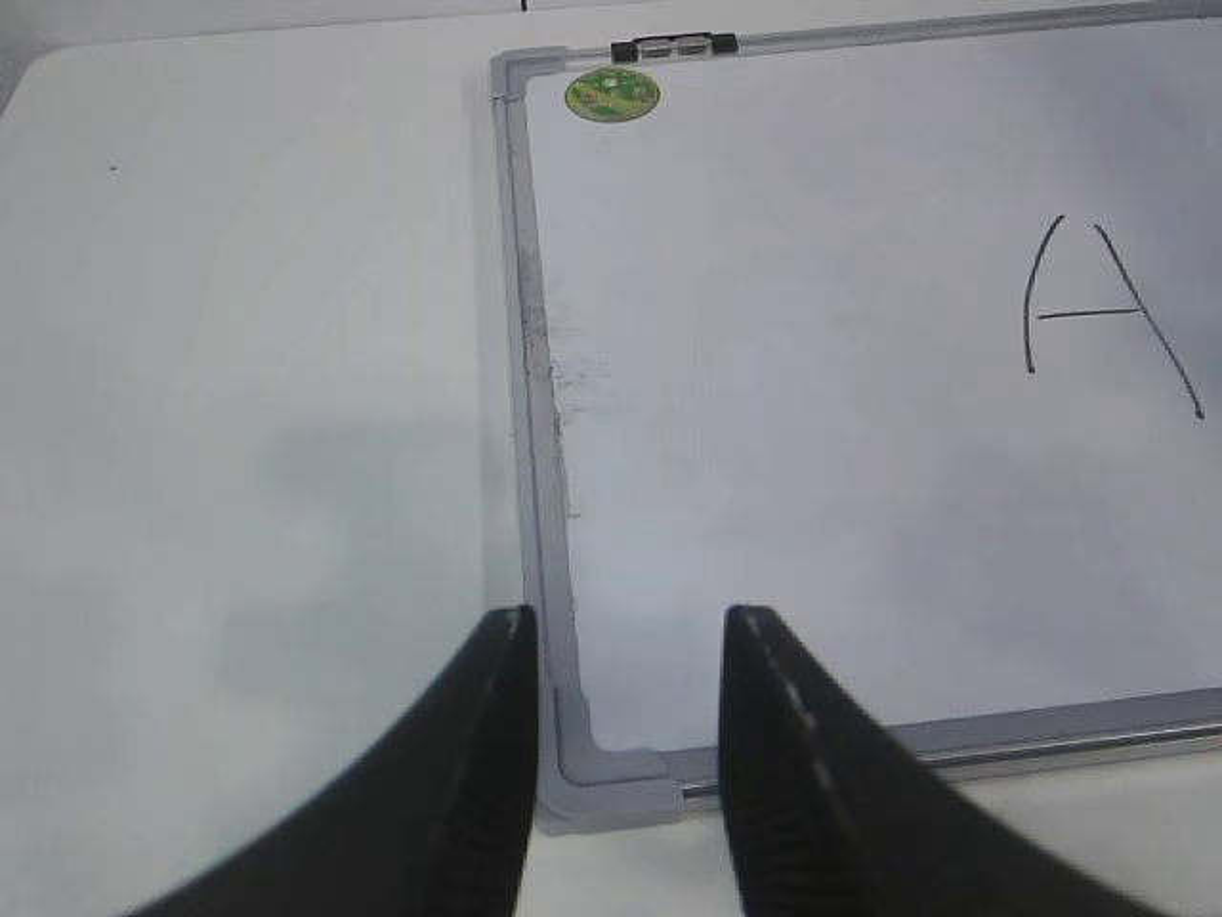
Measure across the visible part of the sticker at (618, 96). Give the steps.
True span ≈ 5.1 cm
Edges: (566, 96), (659, 96)
Apparent span = 659 - 566 = 93 px
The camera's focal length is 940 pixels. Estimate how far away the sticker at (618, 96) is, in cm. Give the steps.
Distance = focal length × true span / apparent span = 940 × 5.1 / 93 = 51.5 cm
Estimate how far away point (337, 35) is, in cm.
56.0
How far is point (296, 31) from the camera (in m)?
0.564
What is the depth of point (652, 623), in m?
0.323
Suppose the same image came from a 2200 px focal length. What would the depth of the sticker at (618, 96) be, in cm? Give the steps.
Distance = focal length × true span / apparent span = 2200 × 5.1 / 93 = 120.6 cm
